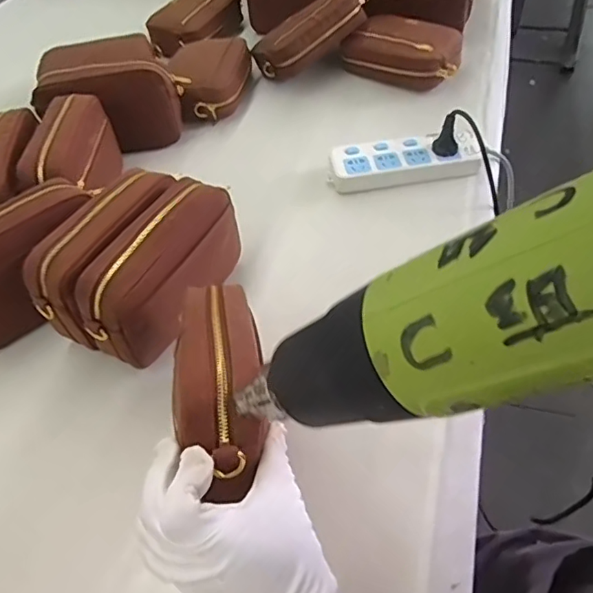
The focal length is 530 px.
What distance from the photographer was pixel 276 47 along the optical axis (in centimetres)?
82.7

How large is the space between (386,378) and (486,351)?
46 millimetres

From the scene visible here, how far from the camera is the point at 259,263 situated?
0.65m

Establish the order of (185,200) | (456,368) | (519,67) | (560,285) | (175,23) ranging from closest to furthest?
(560,285)
(456,368)
(185,200)
(175,23)
(519,67)

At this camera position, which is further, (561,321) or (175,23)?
(175,23)

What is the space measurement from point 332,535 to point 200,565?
5.76 inches

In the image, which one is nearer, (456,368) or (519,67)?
(456,368)

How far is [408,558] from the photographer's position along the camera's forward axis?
1.379 feet

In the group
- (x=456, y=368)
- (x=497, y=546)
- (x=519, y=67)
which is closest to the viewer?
(x=456, y=368)

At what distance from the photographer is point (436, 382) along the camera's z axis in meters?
0.21

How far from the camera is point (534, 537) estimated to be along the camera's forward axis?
1.957 feet

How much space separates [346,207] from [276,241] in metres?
0.11

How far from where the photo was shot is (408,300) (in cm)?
21.5

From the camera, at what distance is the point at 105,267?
489 millimetres

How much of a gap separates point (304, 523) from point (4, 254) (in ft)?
1.32

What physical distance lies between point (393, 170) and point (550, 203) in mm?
514

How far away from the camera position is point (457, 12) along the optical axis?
0.82 m

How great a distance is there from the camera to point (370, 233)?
683mm

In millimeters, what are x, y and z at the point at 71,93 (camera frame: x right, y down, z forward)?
(-294, -266, 699)

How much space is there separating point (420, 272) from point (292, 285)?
17.10 inches

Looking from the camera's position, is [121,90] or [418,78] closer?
[121,90]

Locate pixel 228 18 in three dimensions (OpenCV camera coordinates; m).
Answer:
(-0.131, -0.539, 1.017)

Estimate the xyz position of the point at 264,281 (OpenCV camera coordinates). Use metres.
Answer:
(-0.038, -0.019, 0.640)
